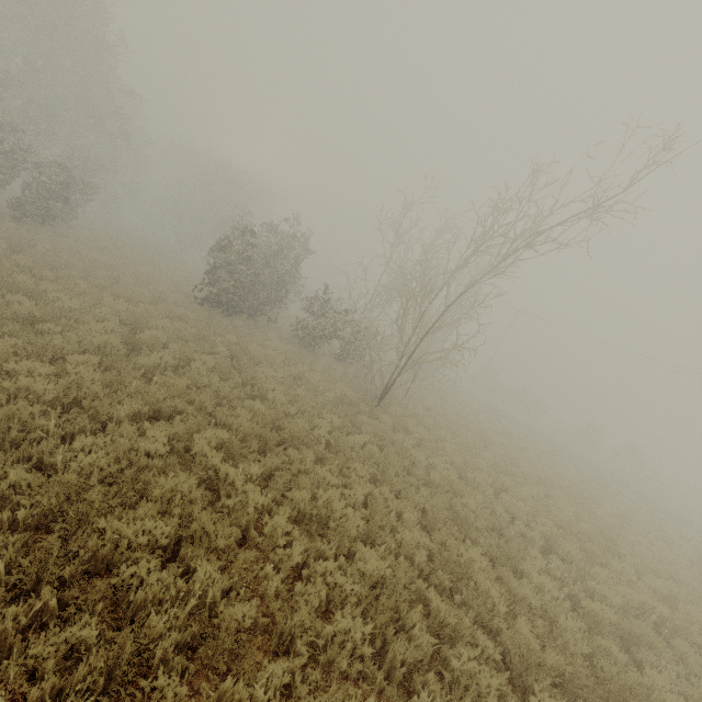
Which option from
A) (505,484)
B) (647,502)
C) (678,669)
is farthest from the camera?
(647,502)

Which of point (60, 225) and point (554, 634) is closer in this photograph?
point (554, 634)

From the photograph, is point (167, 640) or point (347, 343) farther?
point (347, 343)

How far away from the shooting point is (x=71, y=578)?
371cm

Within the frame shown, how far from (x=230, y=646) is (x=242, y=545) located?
1.98m

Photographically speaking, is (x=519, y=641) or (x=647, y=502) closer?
(x=519, y=641)

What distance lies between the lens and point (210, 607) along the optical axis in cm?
404

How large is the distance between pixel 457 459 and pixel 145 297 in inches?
568

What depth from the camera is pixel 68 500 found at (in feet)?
14.0

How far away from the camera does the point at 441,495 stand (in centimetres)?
891

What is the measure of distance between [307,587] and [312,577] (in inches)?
19.5

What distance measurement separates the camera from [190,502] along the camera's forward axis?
5.21m

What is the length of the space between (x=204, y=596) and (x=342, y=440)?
5.54 metres

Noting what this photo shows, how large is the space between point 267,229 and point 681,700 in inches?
1086

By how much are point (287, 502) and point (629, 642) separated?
278 inches

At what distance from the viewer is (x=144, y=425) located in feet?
21.6

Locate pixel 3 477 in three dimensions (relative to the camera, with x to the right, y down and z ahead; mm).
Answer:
(-4296, 1568, 4344)

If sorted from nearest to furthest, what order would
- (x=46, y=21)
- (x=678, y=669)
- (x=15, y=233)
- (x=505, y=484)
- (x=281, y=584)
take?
(x=281, y=584), (x=678, y=669), (x=505, y=484), (x=15, y=233), (x=46, y=21)

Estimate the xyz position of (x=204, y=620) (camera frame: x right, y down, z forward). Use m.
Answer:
(-1.50, 2.77, 3.61)

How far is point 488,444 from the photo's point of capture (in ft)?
57.5

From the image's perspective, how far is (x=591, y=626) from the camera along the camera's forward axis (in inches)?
271

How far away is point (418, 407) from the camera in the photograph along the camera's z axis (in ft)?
57.1
